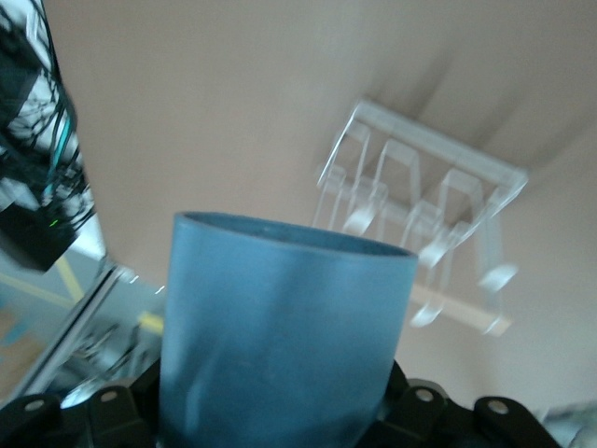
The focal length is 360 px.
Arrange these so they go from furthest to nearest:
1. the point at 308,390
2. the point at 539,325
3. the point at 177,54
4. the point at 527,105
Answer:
1. the point at 539,325
2. the point at 177,54
3. the point at 527,105
4. the point at 308,390

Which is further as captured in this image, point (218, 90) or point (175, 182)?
point (175, 182)

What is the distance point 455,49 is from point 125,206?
0.655m

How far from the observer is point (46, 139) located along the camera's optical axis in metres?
0.633

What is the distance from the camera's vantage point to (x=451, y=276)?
24.37 inches

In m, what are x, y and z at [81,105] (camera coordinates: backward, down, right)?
(-0.560, -0.191, -0.344)

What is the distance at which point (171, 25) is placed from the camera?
1.380ft

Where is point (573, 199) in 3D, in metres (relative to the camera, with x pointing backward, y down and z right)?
(-0.443, -0.036, 0.336)

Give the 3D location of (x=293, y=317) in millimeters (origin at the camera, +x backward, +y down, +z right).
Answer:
(-81, 20, -2)

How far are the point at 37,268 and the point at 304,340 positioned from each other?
982 millimetres

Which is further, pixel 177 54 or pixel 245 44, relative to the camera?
pixel 177 54

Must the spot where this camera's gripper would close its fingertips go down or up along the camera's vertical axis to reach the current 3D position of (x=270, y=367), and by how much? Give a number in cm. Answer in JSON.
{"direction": "up", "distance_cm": 3.0}

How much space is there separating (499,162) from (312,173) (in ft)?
0.799

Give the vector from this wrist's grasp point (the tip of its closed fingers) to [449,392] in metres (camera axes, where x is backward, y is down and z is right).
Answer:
(-0.811, 0.384, 0.412)

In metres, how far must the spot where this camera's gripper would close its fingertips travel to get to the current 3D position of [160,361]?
0.059

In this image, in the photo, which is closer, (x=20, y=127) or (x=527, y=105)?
(x=527, y=105)

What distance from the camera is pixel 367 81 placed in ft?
1.330

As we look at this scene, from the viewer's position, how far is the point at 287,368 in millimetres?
83

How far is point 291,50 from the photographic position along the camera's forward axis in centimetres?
40.3

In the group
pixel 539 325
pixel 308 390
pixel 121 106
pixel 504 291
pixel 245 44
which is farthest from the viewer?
pixel 539 325

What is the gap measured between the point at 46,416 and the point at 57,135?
670 millimetres

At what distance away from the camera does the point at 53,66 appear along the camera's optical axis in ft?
1.697

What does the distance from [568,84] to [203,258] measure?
418 mm

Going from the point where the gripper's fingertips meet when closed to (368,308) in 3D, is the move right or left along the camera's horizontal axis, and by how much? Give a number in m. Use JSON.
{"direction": "right", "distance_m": 0.027}

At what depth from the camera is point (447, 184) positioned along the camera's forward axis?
0.477m

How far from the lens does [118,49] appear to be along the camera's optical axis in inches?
18.29

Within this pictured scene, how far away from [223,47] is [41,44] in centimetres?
27.9
